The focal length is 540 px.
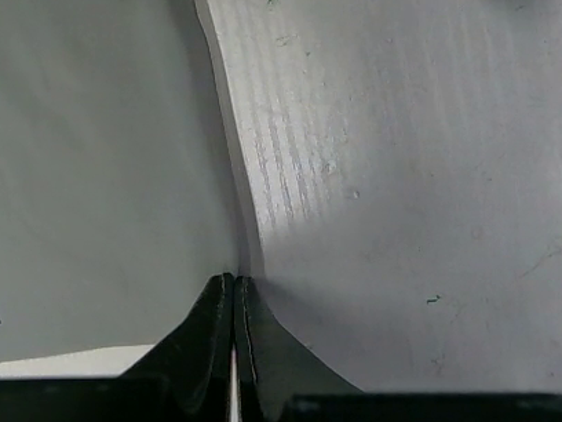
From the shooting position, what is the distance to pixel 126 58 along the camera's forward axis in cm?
14.9

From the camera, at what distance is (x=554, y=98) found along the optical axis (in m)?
0.121

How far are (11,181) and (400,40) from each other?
0.423 ft

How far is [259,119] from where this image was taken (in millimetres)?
142

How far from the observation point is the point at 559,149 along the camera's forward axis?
0.123 metres

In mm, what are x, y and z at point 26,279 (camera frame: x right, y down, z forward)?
(-87, 23, 180)

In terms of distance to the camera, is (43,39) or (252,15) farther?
(43,39)

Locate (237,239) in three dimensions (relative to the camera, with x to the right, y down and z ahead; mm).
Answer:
(-12, 8, 152)

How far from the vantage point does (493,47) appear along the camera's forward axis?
12.2 centimetres

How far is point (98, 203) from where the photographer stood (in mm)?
163

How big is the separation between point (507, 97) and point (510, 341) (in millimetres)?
58

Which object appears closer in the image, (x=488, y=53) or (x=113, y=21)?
(x=488, y=53)

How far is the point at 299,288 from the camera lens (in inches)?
5.90

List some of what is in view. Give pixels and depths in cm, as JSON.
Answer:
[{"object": "underwear", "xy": [22, 155], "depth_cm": 16.8}]

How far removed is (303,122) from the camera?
0.455 feet
